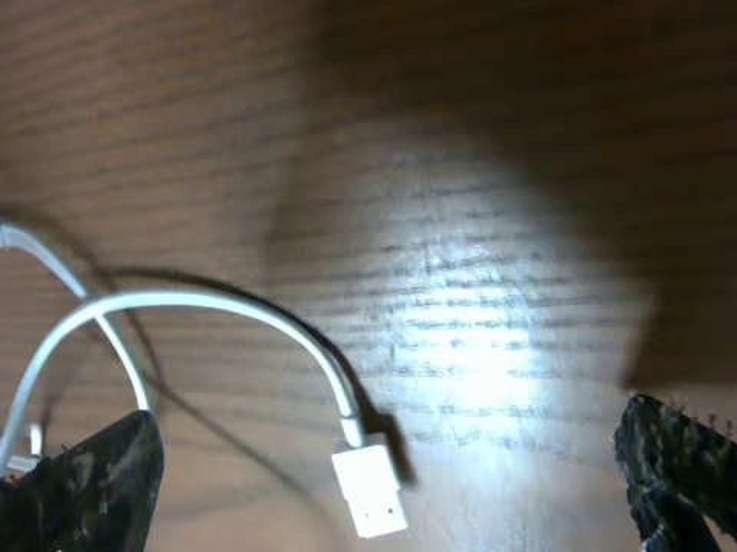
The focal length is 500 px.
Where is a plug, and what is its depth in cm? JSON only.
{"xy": [361, 465], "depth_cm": 12.8}
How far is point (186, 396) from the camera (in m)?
0.14
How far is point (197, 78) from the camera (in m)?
0.10
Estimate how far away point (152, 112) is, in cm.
10.7
